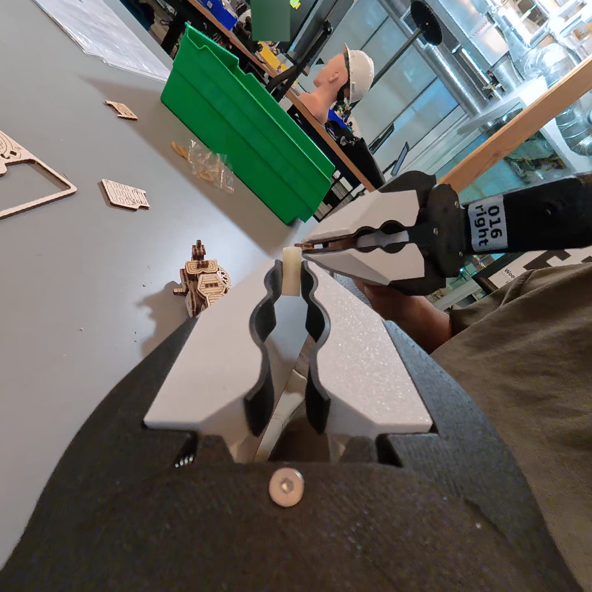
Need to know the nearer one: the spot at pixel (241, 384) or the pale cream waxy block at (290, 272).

the spot at pixel (241, 384)

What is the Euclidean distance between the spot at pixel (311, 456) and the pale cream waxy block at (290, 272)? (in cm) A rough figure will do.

17 centimeters

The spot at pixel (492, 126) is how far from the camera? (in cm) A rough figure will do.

436 centimeters

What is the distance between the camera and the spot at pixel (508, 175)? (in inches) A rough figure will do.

193 inches

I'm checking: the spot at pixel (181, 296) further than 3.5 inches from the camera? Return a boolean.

true

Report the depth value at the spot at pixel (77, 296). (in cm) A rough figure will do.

17 centimeters

